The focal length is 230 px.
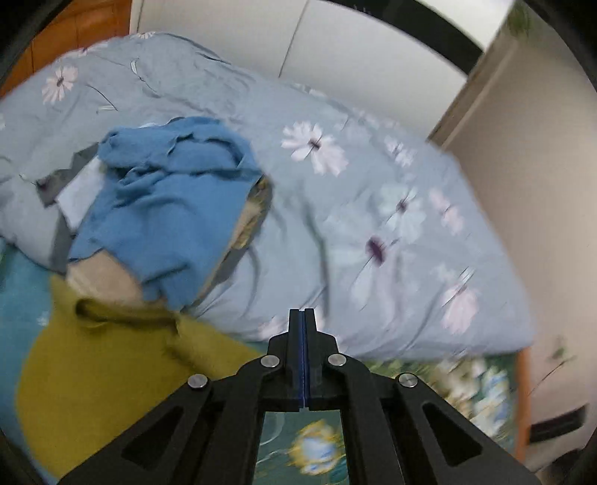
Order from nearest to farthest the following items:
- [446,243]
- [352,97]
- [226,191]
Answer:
[226,191] → [446,243] → [352,97]

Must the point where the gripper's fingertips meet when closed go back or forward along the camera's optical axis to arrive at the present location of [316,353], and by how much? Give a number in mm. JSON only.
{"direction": "back", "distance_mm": 49}

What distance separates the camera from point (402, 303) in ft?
0.961

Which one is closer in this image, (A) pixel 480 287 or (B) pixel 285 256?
(B) pixel 285 256

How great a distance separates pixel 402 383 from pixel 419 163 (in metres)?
0.679

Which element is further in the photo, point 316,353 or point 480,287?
point 480,287

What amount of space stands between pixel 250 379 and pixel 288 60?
1.236m

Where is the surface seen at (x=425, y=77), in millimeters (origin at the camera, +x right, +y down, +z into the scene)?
(678, -945, 796)

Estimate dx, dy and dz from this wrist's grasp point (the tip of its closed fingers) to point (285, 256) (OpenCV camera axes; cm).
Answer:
(-1.6, -3.5, 15.3)

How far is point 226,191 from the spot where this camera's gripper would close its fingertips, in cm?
17.3

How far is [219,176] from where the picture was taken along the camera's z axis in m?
0.245

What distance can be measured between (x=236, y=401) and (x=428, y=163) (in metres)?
0.768

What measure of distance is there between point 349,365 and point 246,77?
0.880 meters

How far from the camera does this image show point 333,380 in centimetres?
6.8

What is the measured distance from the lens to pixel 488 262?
40.6 cm

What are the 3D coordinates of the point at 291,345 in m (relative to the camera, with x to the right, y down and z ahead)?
(-0.002, 0.036, 0.086)

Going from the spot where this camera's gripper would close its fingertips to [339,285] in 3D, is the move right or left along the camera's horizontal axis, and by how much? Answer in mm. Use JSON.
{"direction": "right", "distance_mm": 51}

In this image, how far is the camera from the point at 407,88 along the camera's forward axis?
0.868m

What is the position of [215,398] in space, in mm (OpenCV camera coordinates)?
(-26, 45, 59)

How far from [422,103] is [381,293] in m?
1.223

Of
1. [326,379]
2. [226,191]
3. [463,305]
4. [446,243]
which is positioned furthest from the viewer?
[446,243]

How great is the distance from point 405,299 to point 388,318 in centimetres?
4.6

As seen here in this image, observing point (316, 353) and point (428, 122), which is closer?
point (316, 353)

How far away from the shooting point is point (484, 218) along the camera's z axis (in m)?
0.547

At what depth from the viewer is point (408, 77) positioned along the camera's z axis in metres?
0.819

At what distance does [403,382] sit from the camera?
0.060m

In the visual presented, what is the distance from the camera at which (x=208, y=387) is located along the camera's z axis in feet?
0.200
